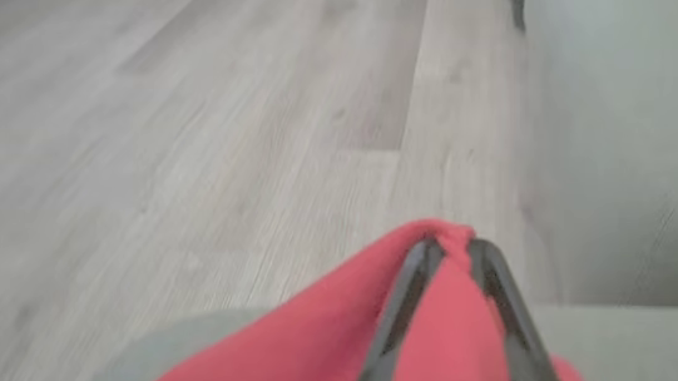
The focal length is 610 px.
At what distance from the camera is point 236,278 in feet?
3.254

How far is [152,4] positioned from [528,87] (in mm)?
1238

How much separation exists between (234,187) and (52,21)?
43.67 inches

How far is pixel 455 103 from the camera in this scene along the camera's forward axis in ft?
4.534

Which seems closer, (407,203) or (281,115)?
(407,203)

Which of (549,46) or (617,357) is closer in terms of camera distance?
(617,357)

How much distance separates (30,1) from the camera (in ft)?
7.021

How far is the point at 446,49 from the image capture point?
1.627m

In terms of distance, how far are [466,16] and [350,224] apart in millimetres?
999

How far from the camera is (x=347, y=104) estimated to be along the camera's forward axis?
140.9 cm

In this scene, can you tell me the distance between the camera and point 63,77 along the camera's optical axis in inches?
64.70

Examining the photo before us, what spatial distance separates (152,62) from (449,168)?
88.7 centimetres

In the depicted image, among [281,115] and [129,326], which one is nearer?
[129,326]

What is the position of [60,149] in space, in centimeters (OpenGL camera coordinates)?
(-55.1, 8.1, -134.9)

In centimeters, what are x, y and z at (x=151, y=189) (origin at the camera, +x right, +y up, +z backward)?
(-33.8, 0.0, -120.8)

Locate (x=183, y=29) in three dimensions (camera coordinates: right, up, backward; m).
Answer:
(-0.429, 0.456, -1.851)

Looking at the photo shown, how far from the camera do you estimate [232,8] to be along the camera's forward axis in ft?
6.465

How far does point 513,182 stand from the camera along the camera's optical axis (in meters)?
1.122

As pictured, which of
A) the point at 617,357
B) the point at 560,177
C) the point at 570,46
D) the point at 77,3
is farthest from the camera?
the point at 77,3

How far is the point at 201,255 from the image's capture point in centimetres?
104.5

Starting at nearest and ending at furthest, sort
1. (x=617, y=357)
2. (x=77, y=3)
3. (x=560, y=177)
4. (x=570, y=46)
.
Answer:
(x=617, y=357) → (x=560, y=177) → (x=570, y=46) → (x=77, y=3)

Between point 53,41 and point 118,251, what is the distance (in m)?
1.012

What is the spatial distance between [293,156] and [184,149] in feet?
0.732
